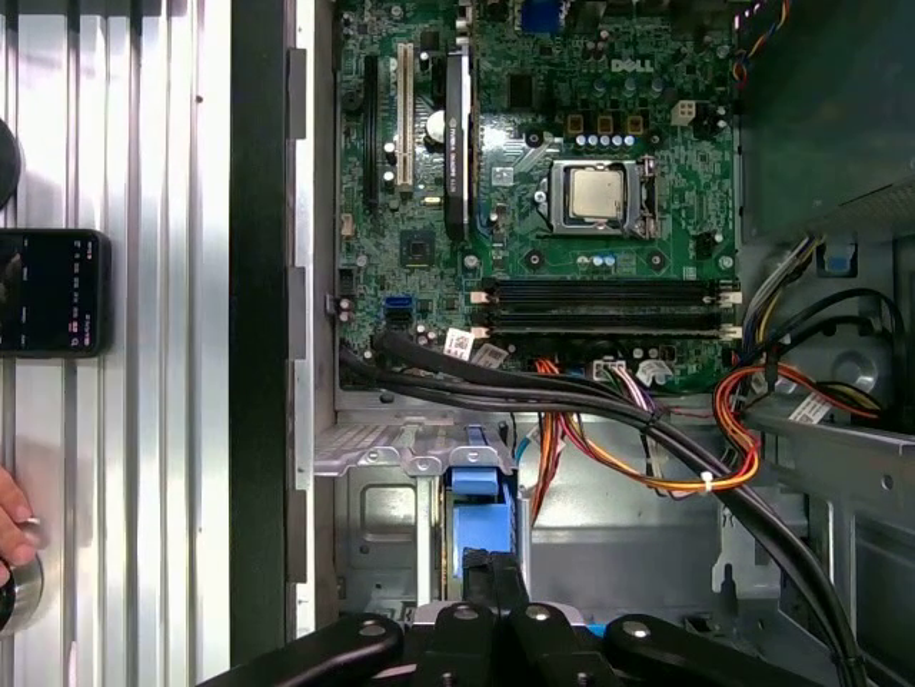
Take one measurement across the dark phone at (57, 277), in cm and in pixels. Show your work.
Physical size: about 7.9 cm
Edges: (57, 229), (57, 357)
Size in pixels = 357 - 229 = 128 px
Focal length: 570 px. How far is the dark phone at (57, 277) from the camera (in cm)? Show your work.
Distance from the camera = focal length * physical size / size in pixels = 570 * 7.9 / 128 = 35.2 cm
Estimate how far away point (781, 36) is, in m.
0.312
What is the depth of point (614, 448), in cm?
36.3
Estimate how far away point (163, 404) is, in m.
0.359
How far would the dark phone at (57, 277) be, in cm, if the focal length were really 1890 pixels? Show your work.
Distance from the camera = focal length * physical size / size in pixels = 1890 * 7.9 / 128 = 116.6 cm
